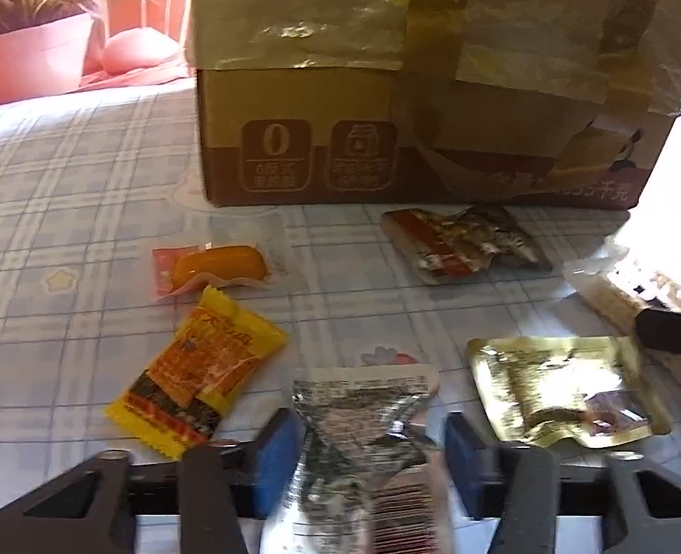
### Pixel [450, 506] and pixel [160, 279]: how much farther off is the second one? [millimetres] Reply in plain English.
The additional distance from the camera to pixel [160, 279], beyond pixel [450, 506], is 64 millimeters.

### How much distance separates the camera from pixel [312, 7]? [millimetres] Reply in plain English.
Pixel [312, 7] sits 203 millimeters from the camera.

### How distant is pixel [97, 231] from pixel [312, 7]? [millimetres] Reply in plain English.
The real-world distance between pixel [312, 7] and pixel [97, 231] is approximately 159 millimeters.

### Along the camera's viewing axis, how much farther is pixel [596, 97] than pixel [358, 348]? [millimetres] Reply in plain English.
Pixel [596, 97] is more remote from the camera than pixel [358, 348] by 38 millimeters.

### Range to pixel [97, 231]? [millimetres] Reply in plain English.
Pixel [97, 231] appears at a camera distance of 252 millimeters.

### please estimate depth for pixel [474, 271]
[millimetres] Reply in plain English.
Pixel [474, 271] is at a depth of 243 millimeters.

